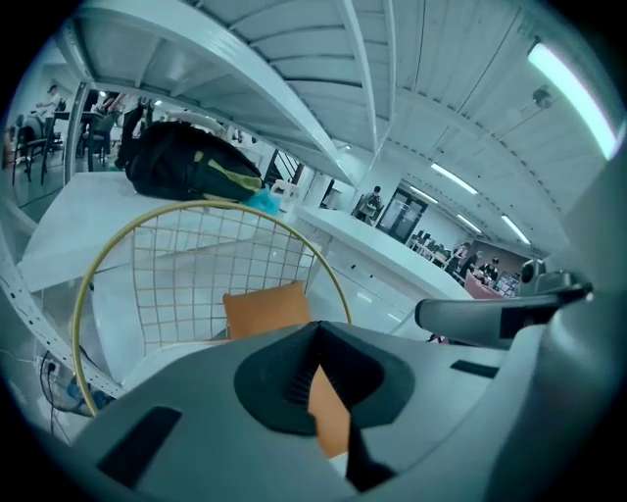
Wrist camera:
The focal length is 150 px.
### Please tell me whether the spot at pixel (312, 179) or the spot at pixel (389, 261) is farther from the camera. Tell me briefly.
That would be the spot at pixel (312, 179).

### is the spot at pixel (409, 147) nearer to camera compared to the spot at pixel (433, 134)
No.

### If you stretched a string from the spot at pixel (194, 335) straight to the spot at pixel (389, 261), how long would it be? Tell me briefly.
Looks like 0.5 m.

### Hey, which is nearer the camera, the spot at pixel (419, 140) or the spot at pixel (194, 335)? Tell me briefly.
The spot at pixel (194, 335), I think.

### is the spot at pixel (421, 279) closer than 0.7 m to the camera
Yes.

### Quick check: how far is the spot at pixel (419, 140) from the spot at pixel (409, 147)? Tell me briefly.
I'd say 0.6 m.

